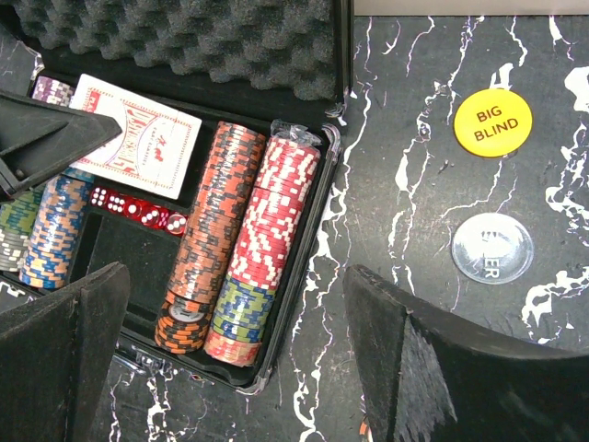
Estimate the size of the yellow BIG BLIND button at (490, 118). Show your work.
Actual size ≈ 4.9 cm
Edge pixels: (477, 92), (508, 153)
Size in pixels = √((508 - 477)² + (153 - 92)²) = 68 px
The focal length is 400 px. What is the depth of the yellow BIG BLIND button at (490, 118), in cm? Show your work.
Distance from the camera = focal length · actual size / size in pixels = 400 · 4.9 / 68 = 28.8 cm
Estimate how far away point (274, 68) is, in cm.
26.9
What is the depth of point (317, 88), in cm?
26.7
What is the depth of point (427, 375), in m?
0.080
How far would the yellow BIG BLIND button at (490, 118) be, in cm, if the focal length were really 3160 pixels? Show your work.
Distance from the camera = focal length · actual size / size in pixels = 3160 · 4.9 / 68 = 227.7 cm
